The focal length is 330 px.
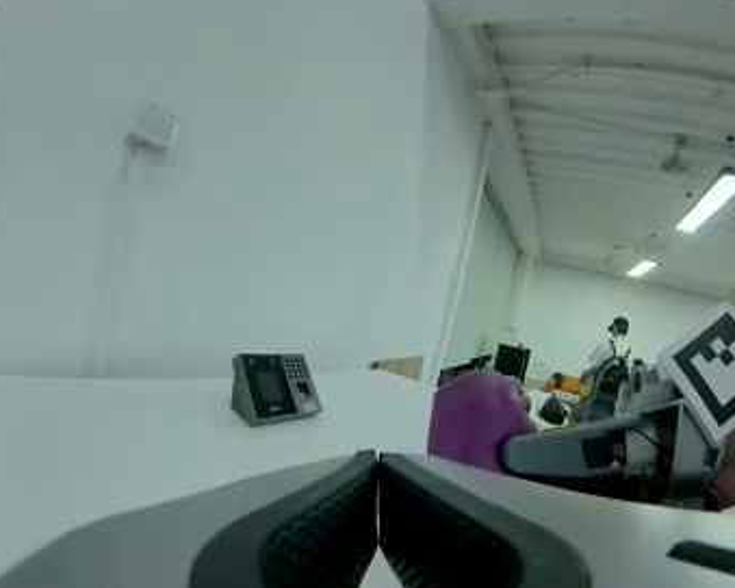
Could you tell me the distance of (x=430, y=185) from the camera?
162.2cm

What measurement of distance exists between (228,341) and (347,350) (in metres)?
0.56

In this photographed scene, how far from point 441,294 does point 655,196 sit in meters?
2.63

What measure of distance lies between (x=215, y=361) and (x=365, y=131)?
2.979 ft

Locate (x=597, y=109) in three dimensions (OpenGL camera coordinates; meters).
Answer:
(1.625, 1.327, -1.873)

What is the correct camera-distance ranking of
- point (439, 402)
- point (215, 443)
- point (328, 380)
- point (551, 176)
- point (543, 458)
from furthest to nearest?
point (551, 176) → point (328, 380) → point (215, 443) → point (439, 402) → point (543, 458)

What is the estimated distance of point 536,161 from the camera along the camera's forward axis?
9.555 feet

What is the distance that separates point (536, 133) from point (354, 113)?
2193 mm

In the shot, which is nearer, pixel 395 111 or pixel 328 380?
pixel 328 380

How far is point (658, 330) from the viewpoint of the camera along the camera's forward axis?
3632 mm

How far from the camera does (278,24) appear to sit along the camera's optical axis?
2.346 ft

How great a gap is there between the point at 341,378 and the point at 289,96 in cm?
81.6

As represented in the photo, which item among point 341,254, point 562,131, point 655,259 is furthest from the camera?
point 655,259

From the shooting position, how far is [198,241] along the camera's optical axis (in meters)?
0.70

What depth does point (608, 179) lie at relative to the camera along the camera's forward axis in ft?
8.80

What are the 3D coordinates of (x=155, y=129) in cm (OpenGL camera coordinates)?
(-41.8, 32.8, -54.5)

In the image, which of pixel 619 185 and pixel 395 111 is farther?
pixel 619 185

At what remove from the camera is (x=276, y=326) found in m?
0.95

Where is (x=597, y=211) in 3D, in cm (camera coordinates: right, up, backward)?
(275.7, 101.1, -340.7)

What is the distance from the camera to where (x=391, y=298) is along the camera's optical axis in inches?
59.65

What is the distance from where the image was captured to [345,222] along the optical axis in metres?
1.12

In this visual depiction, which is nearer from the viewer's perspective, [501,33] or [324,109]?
[324,109]

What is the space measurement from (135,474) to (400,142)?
54.09 inches
